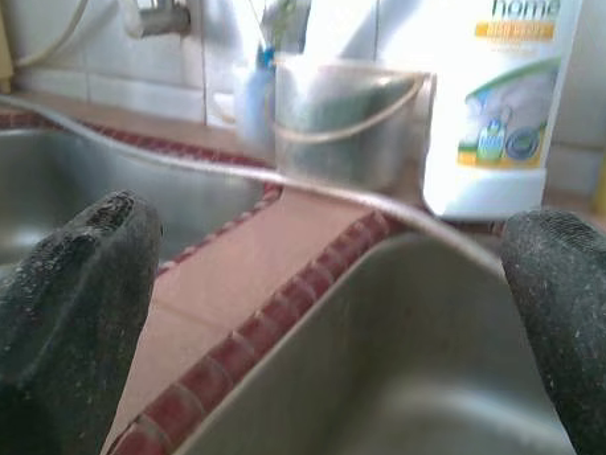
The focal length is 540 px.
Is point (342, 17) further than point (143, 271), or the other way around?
point (342, 17)

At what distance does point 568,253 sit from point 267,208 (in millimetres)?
311

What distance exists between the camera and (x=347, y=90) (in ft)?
1.17

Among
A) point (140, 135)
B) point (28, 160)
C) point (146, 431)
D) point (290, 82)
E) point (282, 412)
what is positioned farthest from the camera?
point (28, 160)

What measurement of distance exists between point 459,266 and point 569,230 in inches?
11.49

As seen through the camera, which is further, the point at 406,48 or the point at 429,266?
the point at 406,48

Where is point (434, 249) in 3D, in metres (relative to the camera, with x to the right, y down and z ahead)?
(0.090, 0.014, 0.370)

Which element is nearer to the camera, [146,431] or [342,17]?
[146,431]

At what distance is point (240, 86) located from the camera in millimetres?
455

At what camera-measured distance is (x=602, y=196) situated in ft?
1.22

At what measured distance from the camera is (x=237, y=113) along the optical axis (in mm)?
470

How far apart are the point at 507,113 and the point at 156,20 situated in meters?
0.34

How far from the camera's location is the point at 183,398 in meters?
0.22

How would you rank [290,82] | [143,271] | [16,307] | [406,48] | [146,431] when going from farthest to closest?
1. [406,48]
2. [290,82]
3. [146,431]
4. [143,271]
5. [16,307]

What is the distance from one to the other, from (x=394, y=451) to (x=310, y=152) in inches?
8.67

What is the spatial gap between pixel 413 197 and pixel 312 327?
0.14m

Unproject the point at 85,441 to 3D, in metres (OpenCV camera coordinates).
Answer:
(-0.028, 0.027, 0.068)

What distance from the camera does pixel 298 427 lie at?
31.1 cm

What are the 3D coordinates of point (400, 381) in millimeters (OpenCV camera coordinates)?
(73, 116, 415)

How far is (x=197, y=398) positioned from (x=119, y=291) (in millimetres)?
159

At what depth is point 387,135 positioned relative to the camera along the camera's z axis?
1.201 feet

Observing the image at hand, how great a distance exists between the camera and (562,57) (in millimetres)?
312

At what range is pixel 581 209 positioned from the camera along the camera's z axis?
0.38 metres
